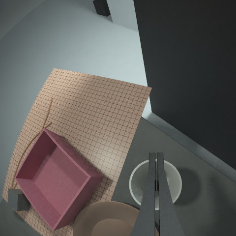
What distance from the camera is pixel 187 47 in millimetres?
396

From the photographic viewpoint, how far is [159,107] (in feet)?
3.202

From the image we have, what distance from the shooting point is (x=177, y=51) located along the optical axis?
44.3cm

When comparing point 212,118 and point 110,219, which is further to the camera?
point 212,118

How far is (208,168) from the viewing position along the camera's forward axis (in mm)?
287

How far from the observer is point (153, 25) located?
423 mm

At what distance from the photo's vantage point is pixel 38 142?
35.7cm

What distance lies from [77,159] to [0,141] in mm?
1863

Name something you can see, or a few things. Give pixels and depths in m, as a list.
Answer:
- cup (141, 178): 0.277 m
- block (17, 200): 0.331 m
- bin (56, 179): 0.372 m

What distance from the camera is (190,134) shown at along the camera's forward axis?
96.1cm

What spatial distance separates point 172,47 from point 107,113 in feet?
0.978

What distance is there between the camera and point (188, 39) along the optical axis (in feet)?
1.201

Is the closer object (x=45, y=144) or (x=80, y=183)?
(x=80, y=183)

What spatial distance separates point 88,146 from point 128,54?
4.276ft

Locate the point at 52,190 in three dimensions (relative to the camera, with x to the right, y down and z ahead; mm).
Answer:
(-184, 188, 364)

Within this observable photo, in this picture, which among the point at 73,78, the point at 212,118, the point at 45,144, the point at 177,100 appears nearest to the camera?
the point at 45,144

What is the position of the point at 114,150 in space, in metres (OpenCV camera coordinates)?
(-0.010, 0.075, 0.362)

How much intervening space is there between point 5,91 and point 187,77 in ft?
7.801
